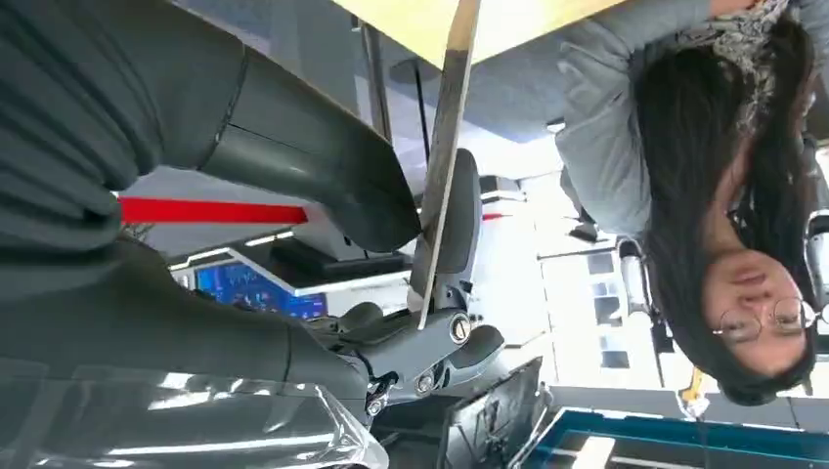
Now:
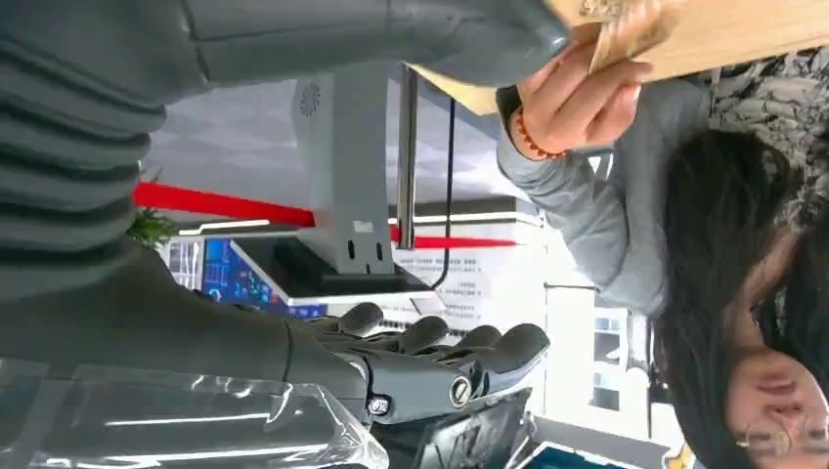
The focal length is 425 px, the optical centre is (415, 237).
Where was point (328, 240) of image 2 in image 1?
[323, 232]
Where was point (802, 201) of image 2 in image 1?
[756, 103]
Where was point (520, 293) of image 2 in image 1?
[515, 267]
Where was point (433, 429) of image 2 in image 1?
[453, 410]
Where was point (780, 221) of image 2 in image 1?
[741, 124]
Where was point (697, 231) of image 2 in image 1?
[668, 147]
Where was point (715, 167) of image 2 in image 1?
[674, 85]
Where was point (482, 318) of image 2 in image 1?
[481, 300]
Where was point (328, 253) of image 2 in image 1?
[325, 244]
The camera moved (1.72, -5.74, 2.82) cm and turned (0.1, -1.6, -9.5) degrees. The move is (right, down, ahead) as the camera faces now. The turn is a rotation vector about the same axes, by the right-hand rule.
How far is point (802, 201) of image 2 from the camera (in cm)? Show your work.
Match in image 1: (756, 103)
Lens distortion: small
Without the rotation = (756, 103) rotated by (-0.1, 1.6, 9.5) degrees = (794, 161)
Parallax in y = 161 - 201 = -40 px
Pixels from centre = 161 - 237 = -76 px
Depth = (focal length × move down - pixels from centre × move ahead) / parallax = (425 × (-5.74) - (-76) × 2.82) / (-40) = (-2439.5 - (-214.32)) / (-40) = -2225.18 / (-40) = 55.6 cm
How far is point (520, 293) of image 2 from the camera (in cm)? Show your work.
Match in image 1: (515, 267)
Lens distortion: small
Without the rotation = (515, 267) rotated by (-0.1, 1.6, 9.5) degrees = (521, 285)
Parallax in y = 285 - 293 = -8 px, too small to triangulate
Depth ≈ 456.8 cm
